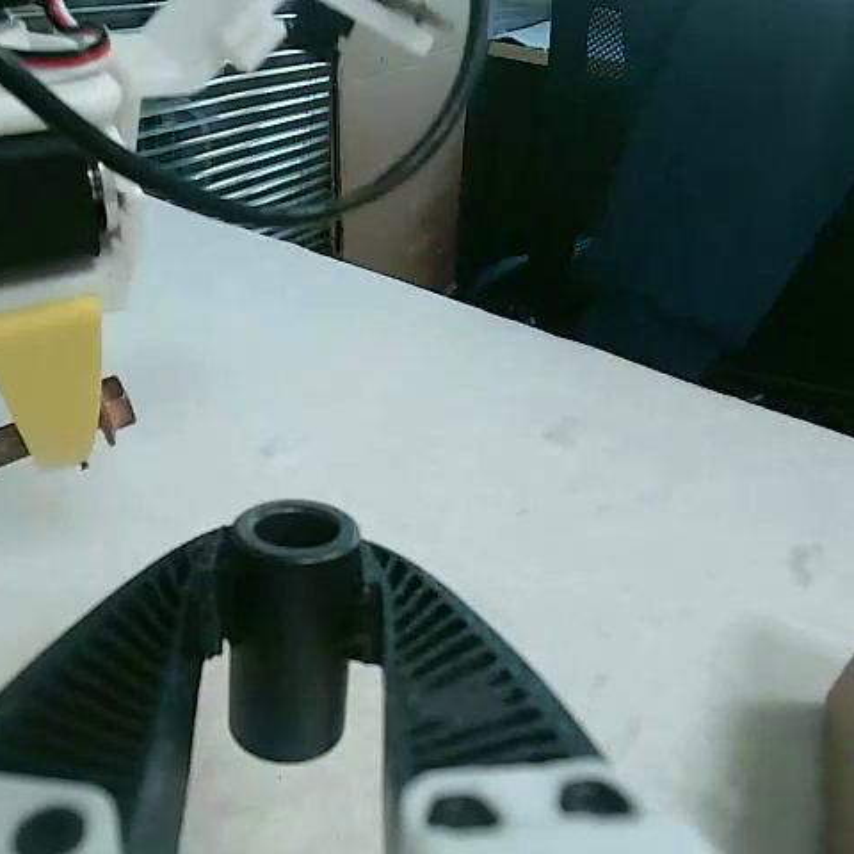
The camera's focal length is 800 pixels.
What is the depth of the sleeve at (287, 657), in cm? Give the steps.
Real size ≈ 4.3 cm
Opposite edges: (277, 762), (303, 500)
Size in pixels = sqrt((303 - 277)^2 + (762 - 500)^2) = 263 px
Distance from the camera = focal length * real size / size in pixels = 800 * 4.3 / 263 = 13.1 cm
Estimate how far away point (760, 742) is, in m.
0.251
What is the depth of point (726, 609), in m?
0.296
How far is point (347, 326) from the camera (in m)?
0.464
